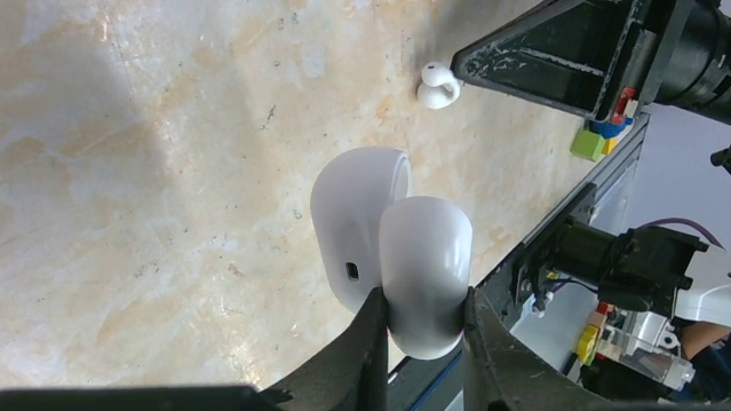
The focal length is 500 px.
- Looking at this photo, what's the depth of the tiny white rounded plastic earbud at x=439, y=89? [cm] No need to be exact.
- ~28 centimetres
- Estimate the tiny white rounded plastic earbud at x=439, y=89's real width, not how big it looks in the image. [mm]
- ~24 millimetres
